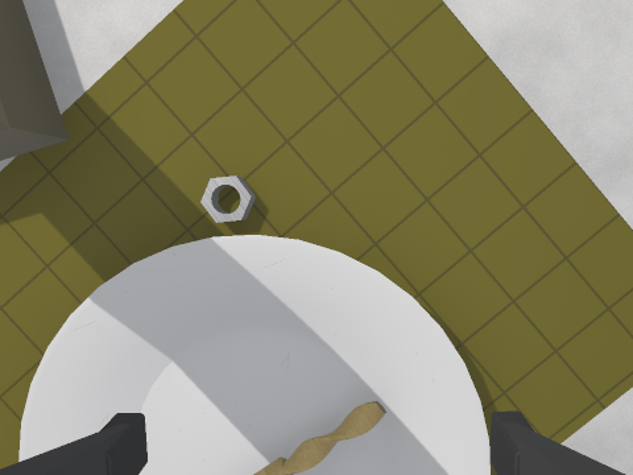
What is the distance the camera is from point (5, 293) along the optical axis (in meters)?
0.235

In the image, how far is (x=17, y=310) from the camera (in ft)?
0.771

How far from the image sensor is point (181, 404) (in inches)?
8.98

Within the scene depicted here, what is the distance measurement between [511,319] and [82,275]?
19.8 centimetres

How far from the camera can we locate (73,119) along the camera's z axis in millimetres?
225

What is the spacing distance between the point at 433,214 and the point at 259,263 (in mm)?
80

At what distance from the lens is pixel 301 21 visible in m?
0.214

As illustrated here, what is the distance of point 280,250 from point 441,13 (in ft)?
0.406

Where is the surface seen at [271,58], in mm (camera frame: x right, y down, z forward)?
(-20, -79, 216)

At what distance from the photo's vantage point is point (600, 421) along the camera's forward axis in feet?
0.713

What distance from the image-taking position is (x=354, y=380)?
22.1 cm

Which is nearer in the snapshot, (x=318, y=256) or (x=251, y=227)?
(x=318, y=256)

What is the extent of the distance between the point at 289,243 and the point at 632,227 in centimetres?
15.3

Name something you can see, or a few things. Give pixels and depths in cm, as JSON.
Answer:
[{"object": "nut", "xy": [214, 195], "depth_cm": 21.7}, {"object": "plate", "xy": [259, 366], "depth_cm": 22.4}]

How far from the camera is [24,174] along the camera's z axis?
0.229m

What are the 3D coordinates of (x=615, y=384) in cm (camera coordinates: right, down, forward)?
(13.7, 6.8, 21.5)
